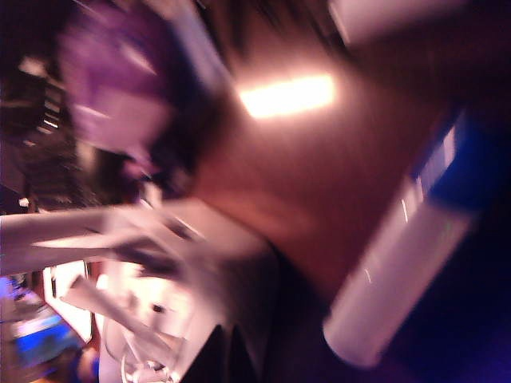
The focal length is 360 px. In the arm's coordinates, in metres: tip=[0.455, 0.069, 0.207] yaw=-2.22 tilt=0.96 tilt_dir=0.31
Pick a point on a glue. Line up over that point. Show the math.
Glue: pixel (399, 279)
Where the gripper would land: (441, 261)
Offset right in the image ≈ -0.017 m
Offset up in the image ≈ -0.012 m
Image right, in the arm's axes = (cos(yaw), sin(yaw)) = (cos(-2.22), sin(-2.22)) = (-0.605, -0.797)
Image up, in the arm's axes = (-sin(yaw), cos(yaw)) = (0.797, -0.605)
Move = offset right × image right + offset up × image up = -0.017 × (-0.605, -0.797) + (-0.012) × (0.797, -0.605) = (0.001, 0.021) m
New position = tip + move = (0.455, 0.069) + (0.001, 0.021) = (0.456, 0.090) m
Length of the move = √(0.001² + 0.021²) = 0.021 m
Lined up already (within 0.02 m)? 0.021 ≥ 0.02, so no
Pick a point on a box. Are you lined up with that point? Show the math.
Box: pixel (239, 272)
Where the gripper would land: (441, 261)
Offset right in the image ≈ -0.135 m
Offset up in the image ≈ -0.034 m
Image right, in the arm's axes = (cos(yaw), sin(yaw)) = (cos(-2.22), sin(-2.22)) = (-0.605, -0.797)
Image up, in the arm's axes = (-sin(yaw), cos(yaw)) = (0.797, -0.605)
Move = offset right × image right + offset up × image up = -0.135 × (-0.605, -0.797) + (-0.034) × (0.797, -0.605) = (0.055, 0.128) m
New position = tip + move = (0.455, 0.069) + (0.055, 0.128) = (0.510, 0.197) m
Length of the move = √(0.055² + 0.128²) = 0.139 m
Lined up (within 0.02 m)? 0.139 ≥ 0.02, so no
